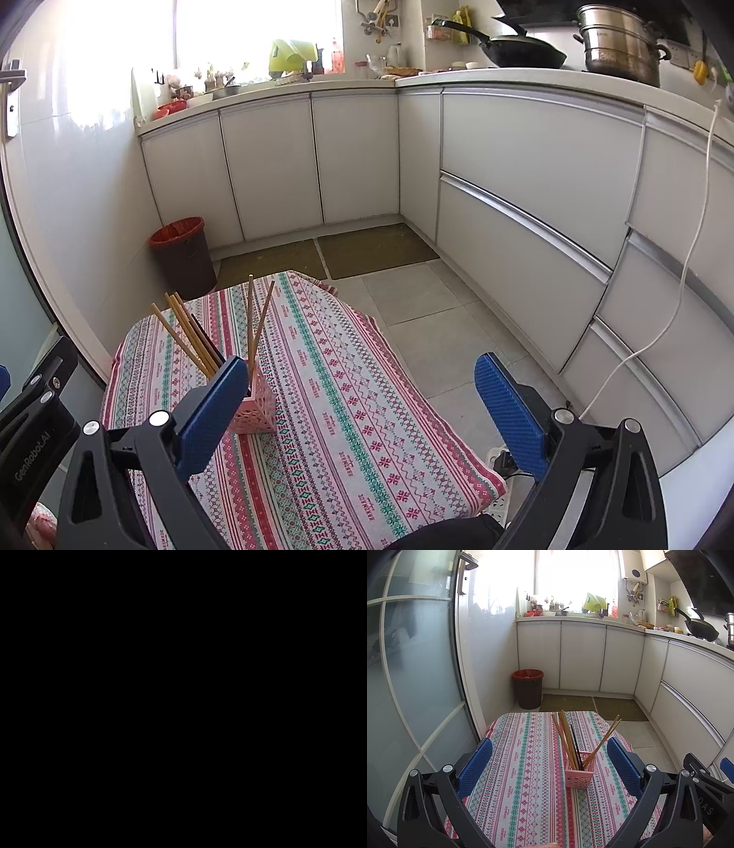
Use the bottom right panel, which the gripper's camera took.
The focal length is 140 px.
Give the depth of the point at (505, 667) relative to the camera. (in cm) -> About 104.8 centimetres.
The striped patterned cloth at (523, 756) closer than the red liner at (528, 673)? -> yes
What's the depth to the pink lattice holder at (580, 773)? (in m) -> It's about 0.321 metres away.
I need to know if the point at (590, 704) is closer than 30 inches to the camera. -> no
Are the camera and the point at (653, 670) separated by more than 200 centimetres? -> no
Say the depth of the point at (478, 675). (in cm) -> Estimated at 69.6 centimetres.
